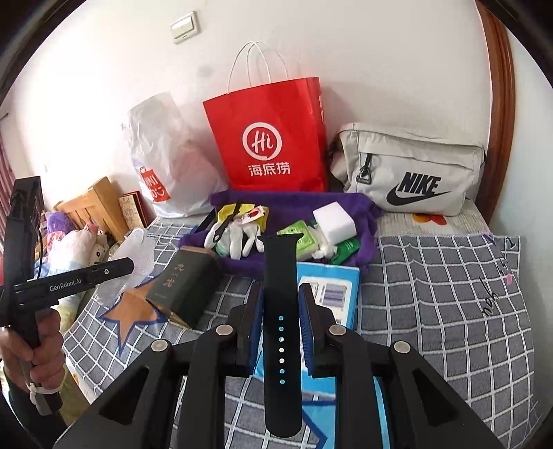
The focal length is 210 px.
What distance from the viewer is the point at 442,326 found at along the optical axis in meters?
0.208

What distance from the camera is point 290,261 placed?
0.134 m

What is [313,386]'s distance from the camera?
6.45 inches

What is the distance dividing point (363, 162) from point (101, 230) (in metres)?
1.376

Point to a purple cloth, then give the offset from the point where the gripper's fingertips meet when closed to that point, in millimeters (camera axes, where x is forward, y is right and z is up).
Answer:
[363,207], offset (245, 152, 89)

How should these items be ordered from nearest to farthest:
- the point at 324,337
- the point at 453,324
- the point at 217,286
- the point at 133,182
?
the point at 324,337 < the point at 453,324 < the point at 217,286 < the point at 133,182

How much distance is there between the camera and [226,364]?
0.214 feet

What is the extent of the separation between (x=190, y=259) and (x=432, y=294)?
382 millimetres

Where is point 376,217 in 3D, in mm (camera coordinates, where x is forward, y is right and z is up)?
(402, 193, 36)

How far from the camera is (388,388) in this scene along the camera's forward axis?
54 mm

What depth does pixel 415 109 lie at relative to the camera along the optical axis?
36.9 centimetres

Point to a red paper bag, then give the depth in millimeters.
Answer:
(272, 137), 396 millimeters

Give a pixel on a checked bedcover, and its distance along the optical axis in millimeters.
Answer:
(431,294), 254 millimeters

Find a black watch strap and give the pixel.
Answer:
(281,304)

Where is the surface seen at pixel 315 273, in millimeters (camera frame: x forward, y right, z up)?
(261, 42, -48)

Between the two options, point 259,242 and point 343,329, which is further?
point 259,242

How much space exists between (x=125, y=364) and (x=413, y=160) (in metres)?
0.641

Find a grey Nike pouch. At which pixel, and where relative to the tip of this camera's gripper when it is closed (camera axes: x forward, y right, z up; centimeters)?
(411, 169), offset (21.1, 24.8, 16.2)

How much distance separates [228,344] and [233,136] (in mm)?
434

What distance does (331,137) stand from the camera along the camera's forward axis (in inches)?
18.48

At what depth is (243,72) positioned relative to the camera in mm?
404

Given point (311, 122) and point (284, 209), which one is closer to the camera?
point (311, 122)
